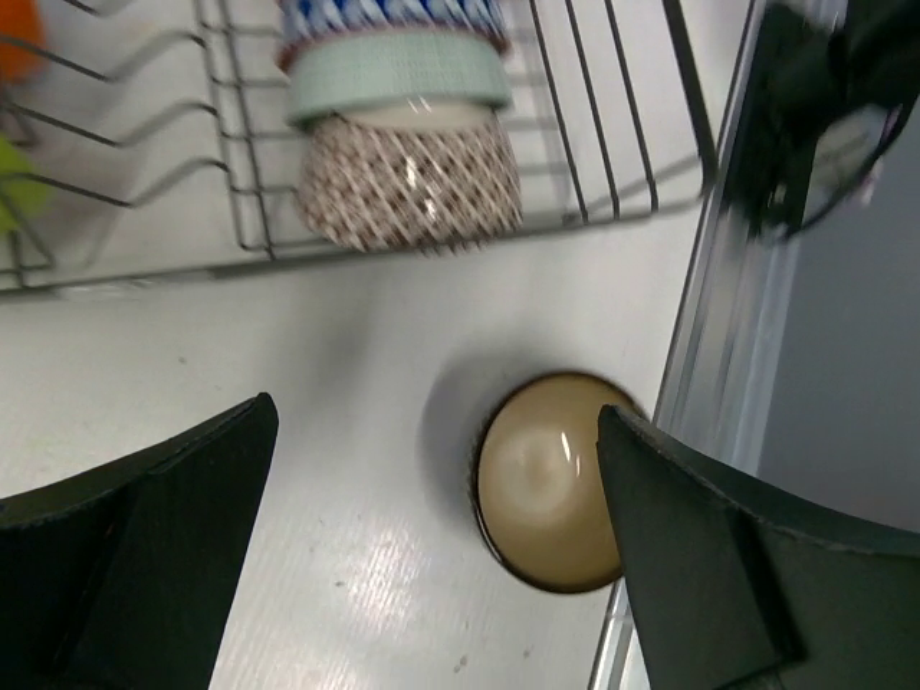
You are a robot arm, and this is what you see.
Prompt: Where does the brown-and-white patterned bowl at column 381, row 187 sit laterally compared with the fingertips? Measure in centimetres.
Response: Left 2.7 centimetres.

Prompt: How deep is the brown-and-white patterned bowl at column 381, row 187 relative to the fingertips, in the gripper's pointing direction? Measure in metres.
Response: 0.119 metres.

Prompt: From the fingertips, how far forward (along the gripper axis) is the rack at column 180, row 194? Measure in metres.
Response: 0.170 metres.

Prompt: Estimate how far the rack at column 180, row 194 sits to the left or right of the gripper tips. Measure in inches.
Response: Left 5.7 inches.

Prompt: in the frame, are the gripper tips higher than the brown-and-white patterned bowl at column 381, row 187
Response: No.

